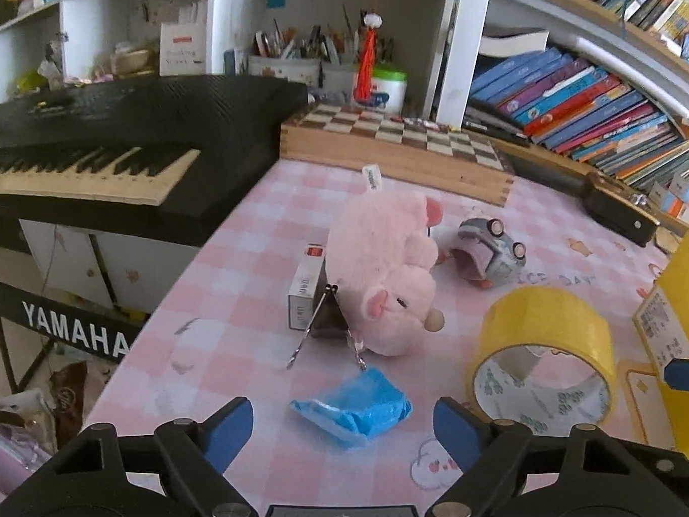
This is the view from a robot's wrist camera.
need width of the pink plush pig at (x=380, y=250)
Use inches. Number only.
2.4
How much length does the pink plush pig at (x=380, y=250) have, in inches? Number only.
4.0
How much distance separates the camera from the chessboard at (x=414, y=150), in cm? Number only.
39.5
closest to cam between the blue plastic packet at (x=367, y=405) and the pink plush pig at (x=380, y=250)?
blue plastic packet
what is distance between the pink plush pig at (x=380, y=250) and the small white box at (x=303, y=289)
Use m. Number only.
0.052
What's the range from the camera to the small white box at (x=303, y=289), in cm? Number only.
22.6
